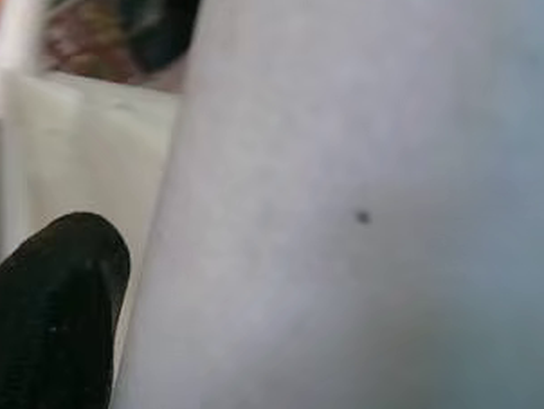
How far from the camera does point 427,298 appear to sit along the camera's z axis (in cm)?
5.6

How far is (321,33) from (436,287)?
0.020m

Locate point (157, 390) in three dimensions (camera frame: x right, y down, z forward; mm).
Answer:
(-10, 16, 64)

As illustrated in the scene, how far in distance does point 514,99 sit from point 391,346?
2.0 cm

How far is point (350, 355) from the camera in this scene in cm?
5.8

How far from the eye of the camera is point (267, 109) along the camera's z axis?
0.057 meters

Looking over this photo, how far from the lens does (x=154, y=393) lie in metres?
0.065

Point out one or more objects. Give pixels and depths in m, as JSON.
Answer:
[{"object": "white tube", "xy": [400, 161], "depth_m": 0.055}]

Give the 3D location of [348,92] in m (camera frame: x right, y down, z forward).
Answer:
(0.006, -0.008, 0.055)

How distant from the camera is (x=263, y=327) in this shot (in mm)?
58

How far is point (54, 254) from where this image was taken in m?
0.076

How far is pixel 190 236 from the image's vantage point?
0.203ft

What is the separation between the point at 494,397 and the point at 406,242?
0.014m

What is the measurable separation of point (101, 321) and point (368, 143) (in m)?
0.035

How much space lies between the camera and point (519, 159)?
0.180ft
